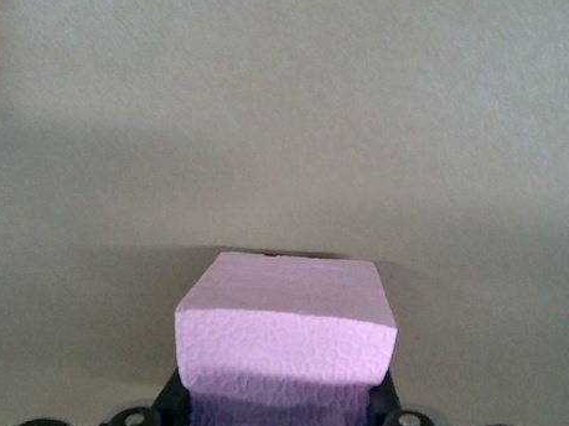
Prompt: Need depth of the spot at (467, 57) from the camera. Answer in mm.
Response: Close to 184 mm.

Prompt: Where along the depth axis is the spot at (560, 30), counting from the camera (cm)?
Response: Roughly 18.1 cm.

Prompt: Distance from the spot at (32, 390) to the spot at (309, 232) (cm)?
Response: Estimated: 14.3 cm.

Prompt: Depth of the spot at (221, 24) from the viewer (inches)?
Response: Around 7.3 in.

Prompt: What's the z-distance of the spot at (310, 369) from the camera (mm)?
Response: It's about 128 mm away.

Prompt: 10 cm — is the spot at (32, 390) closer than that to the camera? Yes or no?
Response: No

